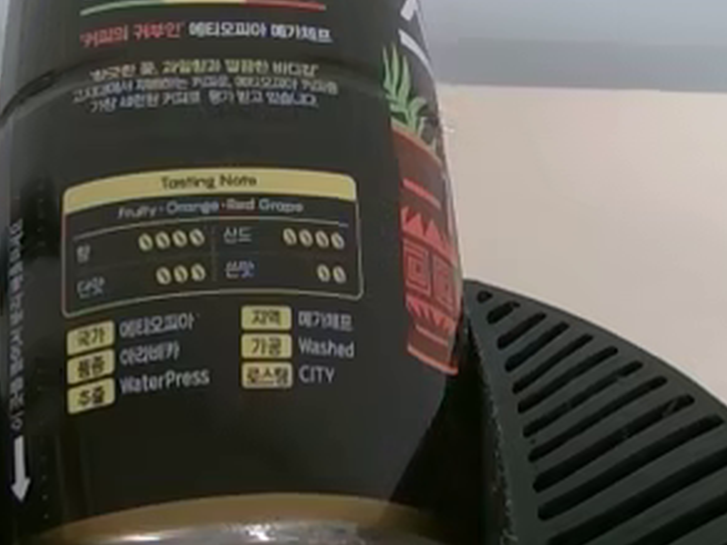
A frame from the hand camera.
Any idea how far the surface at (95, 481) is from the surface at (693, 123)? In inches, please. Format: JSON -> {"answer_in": 11.9}
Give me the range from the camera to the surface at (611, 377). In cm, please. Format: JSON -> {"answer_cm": 10.0}
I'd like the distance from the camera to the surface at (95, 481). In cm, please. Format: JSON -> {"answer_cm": 9.0}
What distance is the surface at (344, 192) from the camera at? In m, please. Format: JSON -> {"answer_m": 0.104}
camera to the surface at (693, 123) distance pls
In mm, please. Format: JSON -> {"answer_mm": 347}
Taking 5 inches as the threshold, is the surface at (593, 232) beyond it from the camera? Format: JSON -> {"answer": true}
